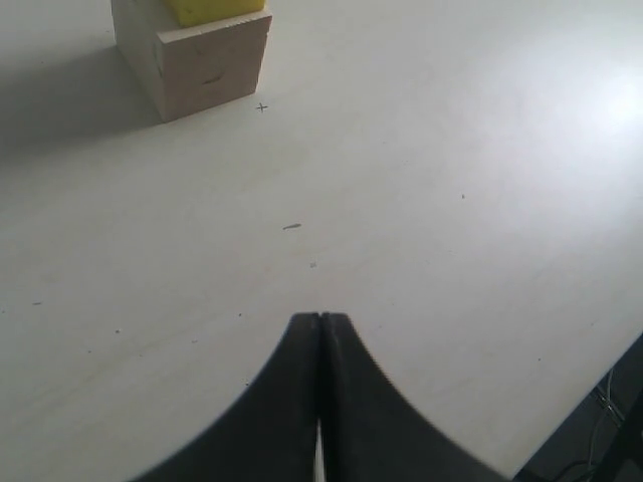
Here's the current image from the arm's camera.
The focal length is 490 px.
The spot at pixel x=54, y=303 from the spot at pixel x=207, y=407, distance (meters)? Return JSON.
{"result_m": 0.108}
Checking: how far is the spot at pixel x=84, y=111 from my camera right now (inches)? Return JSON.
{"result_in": 13.9}
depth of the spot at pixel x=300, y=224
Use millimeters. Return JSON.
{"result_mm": 356}
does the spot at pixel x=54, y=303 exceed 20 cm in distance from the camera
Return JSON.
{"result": true}
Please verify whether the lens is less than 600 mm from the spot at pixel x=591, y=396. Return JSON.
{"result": true}
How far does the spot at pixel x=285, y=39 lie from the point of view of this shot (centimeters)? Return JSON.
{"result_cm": 43.3}
